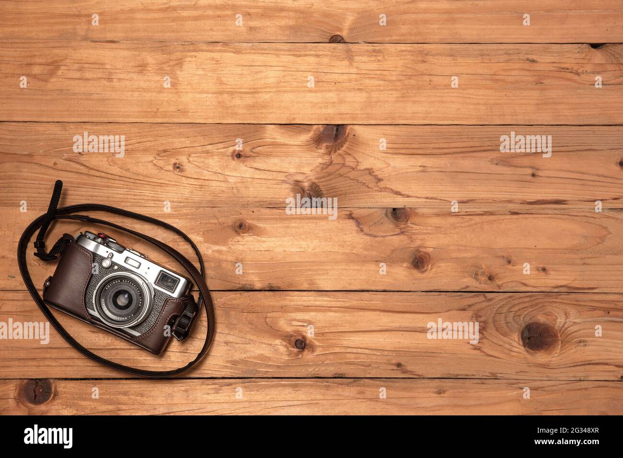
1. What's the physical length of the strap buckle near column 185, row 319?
Measured end to end, the strap buckle near column 185, row 319 is approximately 4.2 cm.
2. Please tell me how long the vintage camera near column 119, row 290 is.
The estimated length of the vintage camera near column 119, row 290 is 13.5 cm.
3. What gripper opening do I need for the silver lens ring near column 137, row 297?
Width-wise, the silver lens ring near column 137, row 297 comes in at 5.7 cm.
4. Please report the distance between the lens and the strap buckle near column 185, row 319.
As far as I can tell, the strap buckle near column 185, row 319 is 59.5 cm from the camera.
